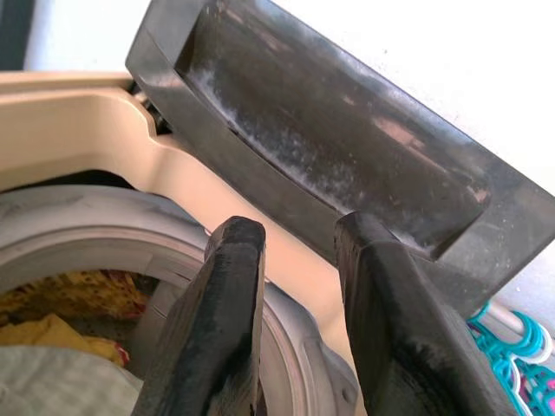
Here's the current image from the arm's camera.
Along the camera's viewing axis, pixel (230, 91) is 385 millimeters out.
In this image, the depth of pixel (319, 176) is roughly 375 millimeters.
From the viewpoint of this photo, pixel (264, 22) is 366 millimeters away.
Going straight from pixel (230, 91) to pixel (217, 116) covers 31 millimeters.
The segment joining pixel (460, 41) and pixel (230, 24) has a length of 266 millimeters.
From the viewpoint of this photo, pixel (68, 153) is 373 millimeters away.
